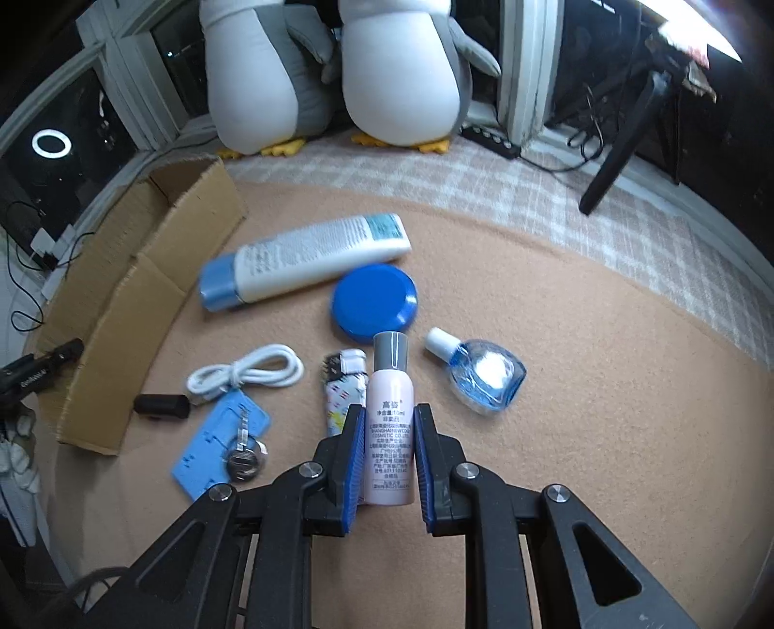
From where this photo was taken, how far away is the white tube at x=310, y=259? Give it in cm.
I'd say 17.5 centimeters.
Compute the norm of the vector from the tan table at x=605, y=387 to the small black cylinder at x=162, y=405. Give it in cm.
That's roughly 28.3 centimeters.
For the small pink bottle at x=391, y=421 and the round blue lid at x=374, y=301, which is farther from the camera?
Looks like the round blue lid.
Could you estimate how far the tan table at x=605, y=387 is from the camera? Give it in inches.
Maybe 5.6 inches.
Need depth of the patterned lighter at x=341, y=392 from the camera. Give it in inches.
About 6.0 inches from the camera.
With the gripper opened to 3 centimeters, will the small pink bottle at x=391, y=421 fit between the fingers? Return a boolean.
True
